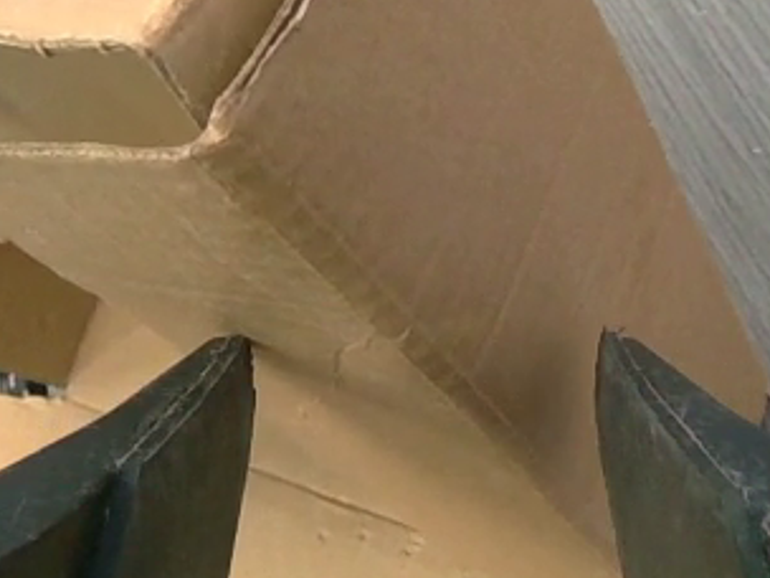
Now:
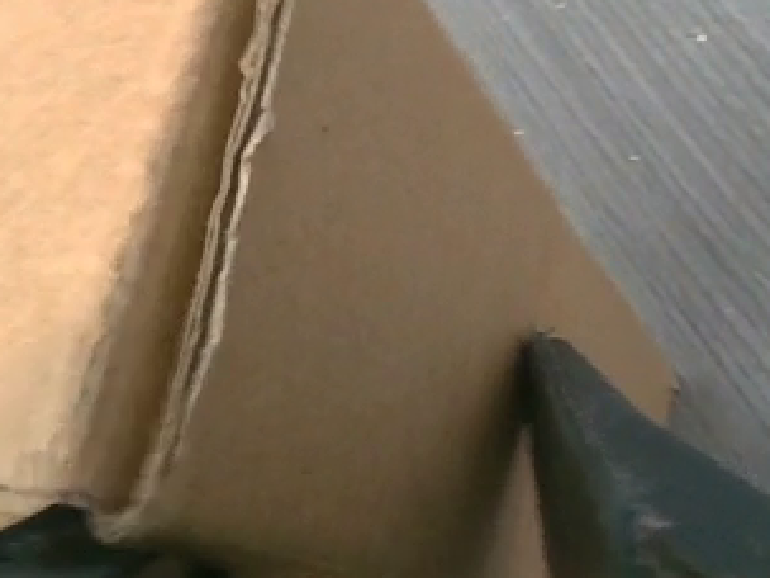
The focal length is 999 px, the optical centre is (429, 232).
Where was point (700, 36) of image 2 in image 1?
out of view
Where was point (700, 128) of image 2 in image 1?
out of view
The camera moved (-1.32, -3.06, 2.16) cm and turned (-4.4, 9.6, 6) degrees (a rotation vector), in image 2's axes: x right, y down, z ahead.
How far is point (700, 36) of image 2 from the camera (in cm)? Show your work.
Match in image 1: out of view, so can't triangulate
Estimated depth ≈ 25.4 cm
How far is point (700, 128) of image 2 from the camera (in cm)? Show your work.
Match in image 1: out of view, so can't triangulate
Estimated depth ≈ 24.8 cm
